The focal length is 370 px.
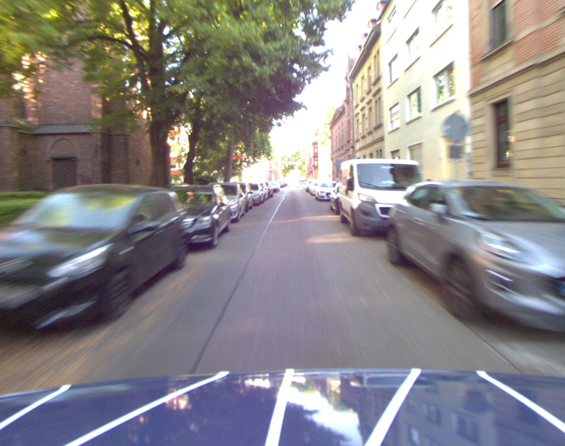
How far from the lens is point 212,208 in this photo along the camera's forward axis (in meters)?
9.49

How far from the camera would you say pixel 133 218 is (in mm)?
5024

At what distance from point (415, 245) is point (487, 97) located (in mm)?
8262

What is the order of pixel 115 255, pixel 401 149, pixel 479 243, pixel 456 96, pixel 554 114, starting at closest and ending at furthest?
1. pixel 479 243
2. pixel 115 255
3. pixel 554 114
4. pixel 456 96
5. pixel 401 149

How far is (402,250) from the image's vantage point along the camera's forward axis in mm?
6011

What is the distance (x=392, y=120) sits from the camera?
72.7 feet

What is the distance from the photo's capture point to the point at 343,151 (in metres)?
45.2

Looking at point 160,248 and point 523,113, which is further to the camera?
point 523,113

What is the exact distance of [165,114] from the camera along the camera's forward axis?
1697 centimetres

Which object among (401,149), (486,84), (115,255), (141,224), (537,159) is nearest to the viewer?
(115,255)

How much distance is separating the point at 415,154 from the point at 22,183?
2529 centimetres

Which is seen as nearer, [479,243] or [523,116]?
[479,243]

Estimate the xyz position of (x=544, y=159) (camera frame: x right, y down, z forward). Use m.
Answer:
(6.43, -1.57, 8.86)

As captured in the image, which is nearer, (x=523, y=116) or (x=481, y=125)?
(x=523, y=116)

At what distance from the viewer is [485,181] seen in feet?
37.8

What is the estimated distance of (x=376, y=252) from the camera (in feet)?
27.9

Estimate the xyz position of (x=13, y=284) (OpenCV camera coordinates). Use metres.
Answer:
(-2.62, 0.58, 3.79)

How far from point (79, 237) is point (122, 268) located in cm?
62

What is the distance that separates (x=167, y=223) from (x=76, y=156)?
79.6 ft

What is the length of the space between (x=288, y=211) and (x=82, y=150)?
1683 centimetres

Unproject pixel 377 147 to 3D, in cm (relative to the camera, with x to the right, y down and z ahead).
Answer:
(691, -552, 2646)

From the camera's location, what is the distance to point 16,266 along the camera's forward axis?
394cm

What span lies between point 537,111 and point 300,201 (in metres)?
18.8
